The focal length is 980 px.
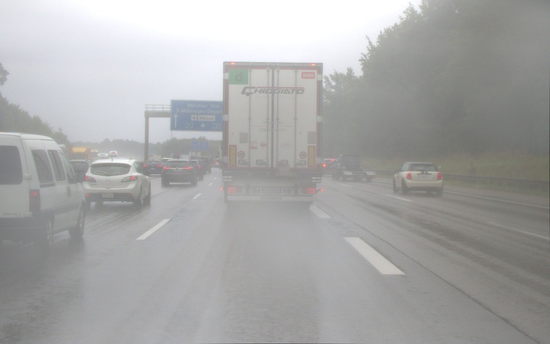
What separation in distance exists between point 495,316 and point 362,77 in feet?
53.2

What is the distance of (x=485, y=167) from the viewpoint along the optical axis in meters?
64.3

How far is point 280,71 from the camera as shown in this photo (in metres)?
25.4

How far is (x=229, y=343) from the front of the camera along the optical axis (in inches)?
1000

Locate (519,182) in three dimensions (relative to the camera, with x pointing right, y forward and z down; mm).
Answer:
(13863, 55210, 789)

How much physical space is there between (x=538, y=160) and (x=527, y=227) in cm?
3767

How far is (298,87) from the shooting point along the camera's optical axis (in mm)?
25411

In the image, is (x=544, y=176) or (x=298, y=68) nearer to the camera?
(x=298, y=68)

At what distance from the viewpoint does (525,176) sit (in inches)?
2171

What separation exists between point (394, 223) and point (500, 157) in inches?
1814

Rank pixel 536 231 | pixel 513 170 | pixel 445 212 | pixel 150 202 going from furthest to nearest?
pixel 513 170 → pixel 445 212 → pixel 150 202 → pixel 536 231

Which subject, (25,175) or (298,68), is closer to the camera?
(25,175)

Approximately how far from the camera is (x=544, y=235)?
1975 centimetres

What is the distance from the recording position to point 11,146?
47.7 feet

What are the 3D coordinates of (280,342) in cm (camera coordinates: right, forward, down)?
(19, 2527, 444)

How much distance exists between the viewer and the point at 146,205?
2875cm

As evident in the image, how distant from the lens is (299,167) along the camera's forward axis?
25.5 metres

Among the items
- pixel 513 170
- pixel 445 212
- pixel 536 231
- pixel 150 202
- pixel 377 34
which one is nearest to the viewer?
pixel 536 231

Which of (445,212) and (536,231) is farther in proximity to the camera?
(445,212)

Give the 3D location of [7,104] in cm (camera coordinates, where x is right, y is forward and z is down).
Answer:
(-389, 1435, -93)

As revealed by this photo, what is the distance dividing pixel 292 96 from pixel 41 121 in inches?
455

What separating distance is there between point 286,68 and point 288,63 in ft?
0.77

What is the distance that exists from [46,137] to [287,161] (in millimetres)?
10387
